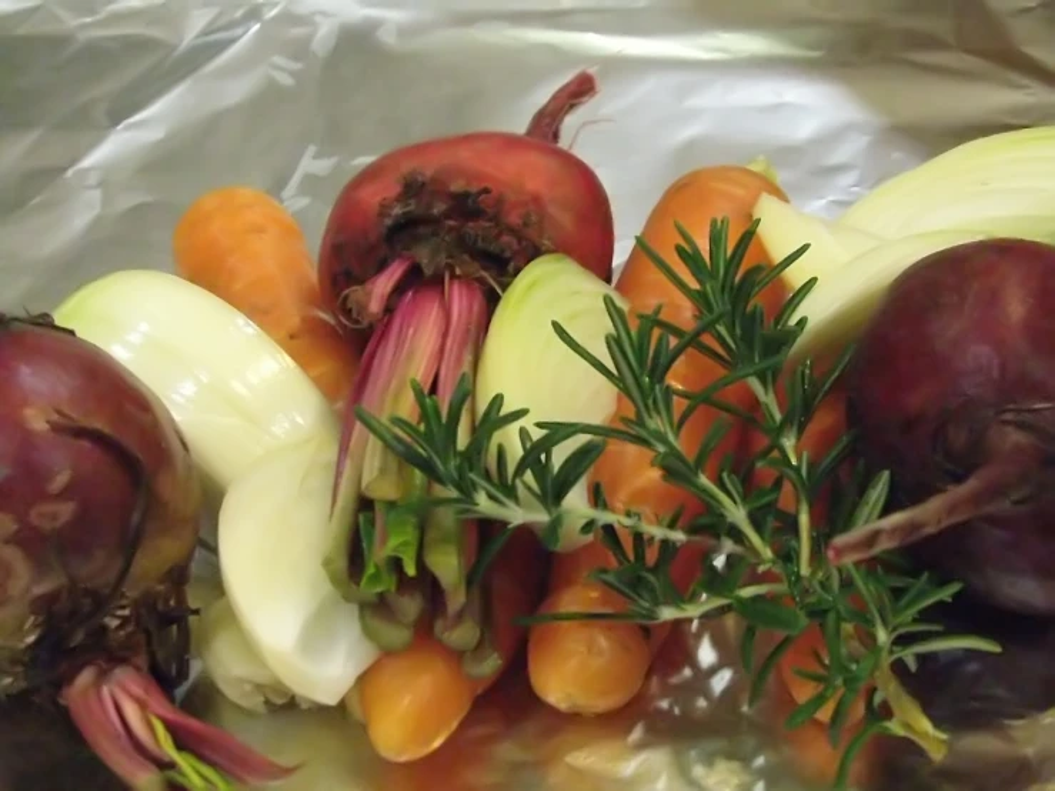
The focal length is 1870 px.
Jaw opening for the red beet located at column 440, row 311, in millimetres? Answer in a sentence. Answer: To grasp the red beet located at column 440, row 311, the gripper must open about 72 millimeters.
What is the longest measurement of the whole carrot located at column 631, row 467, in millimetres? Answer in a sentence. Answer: At its longest, the whole carrot located at column 631, row 467 measures roughly 136 millimeters.
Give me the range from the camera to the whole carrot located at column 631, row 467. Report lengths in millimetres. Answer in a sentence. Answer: Looking through the camera, the whole carrot located at column 631, row 467 is about 453 millimeters away.
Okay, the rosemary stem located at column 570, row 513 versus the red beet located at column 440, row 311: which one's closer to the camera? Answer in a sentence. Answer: In the depth comparison of the rosemary stem located at column 570, row 513 and the red beet located at column 440, row 311, the closer one is the rosemary stem.
